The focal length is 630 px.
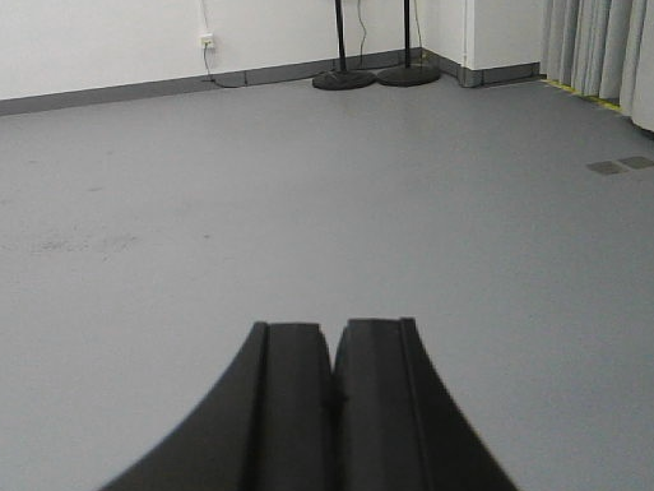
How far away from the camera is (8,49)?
11.822 feet

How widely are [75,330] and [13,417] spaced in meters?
0.319

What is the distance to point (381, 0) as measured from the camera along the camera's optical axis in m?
3.813

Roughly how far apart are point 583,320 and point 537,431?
0.415 metres

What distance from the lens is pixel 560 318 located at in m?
1.610

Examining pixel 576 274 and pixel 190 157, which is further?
pixel 190 157

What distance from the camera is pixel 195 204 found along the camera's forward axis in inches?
94.41

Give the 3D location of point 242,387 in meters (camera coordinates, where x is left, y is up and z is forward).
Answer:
(0.014, -0.024, 0.109)

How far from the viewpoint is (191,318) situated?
1.742 metres

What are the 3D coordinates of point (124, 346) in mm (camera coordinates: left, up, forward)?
(517, -256, 1653)

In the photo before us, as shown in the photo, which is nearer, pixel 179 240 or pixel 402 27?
pixel 179 240

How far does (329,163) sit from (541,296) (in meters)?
1.219

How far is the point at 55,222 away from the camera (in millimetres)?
2368

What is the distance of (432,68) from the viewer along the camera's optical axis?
3837 millimetres

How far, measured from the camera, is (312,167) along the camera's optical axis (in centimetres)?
264.2

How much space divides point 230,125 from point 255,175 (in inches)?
28.73

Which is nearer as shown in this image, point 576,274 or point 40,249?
point 576,274

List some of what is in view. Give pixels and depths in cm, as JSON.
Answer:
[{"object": "pale curtain", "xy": [653, 29], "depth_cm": 236.9}, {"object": "white wall", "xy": [68, 3], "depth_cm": 354.9}]
